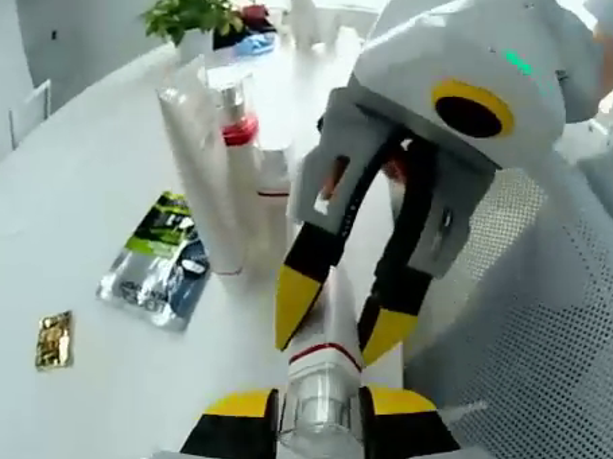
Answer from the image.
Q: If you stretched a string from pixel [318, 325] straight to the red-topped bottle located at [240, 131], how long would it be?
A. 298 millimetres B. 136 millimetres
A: B. 136 millimetres
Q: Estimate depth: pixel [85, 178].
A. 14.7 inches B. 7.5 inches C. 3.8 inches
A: A. 14.7 inches
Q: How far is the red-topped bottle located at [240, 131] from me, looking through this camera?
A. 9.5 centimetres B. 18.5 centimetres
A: B. 18.5 centimetres
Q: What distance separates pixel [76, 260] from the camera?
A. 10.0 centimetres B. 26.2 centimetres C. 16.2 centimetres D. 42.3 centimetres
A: B. 26.2 centimetres
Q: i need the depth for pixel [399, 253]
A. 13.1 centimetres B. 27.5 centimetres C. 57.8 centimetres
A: A. 13.1 centimetres
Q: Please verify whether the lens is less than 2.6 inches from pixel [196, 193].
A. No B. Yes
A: A. No
